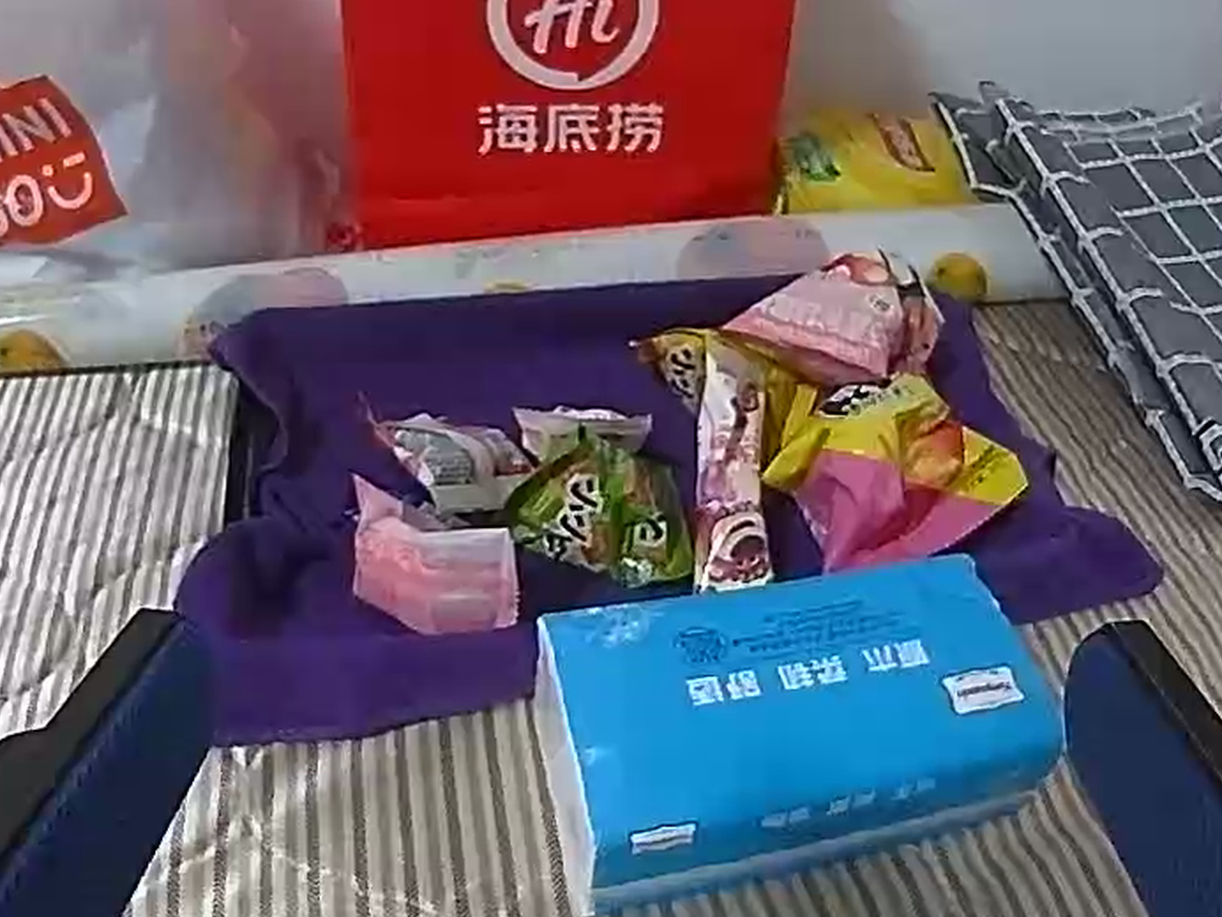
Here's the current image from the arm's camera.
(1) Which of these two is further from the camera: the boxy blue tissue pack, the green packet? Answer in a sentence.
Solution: As for the boxy blue tissue pack and the green packet, the farther away is the green packet.
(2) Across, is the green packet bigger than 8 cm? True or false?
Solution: False
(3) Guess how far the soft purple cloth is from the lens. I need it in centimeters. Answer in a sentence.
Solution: Looking through the camera, the soft purple cloth is about 33.8 cm away.
